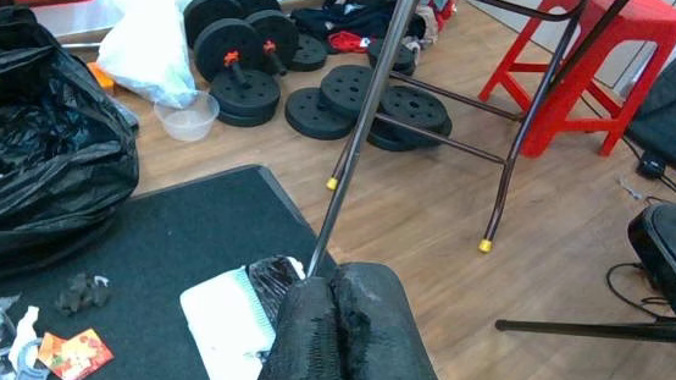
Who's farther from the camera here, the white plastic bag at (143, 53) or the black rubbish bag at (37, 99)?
It's the white plastic bag.
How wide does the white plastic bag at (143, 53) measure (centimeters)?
Maybe 24.0 cm.
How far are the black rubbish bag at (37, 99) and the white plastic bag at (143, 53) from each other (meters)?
Approximately 0.354 m.
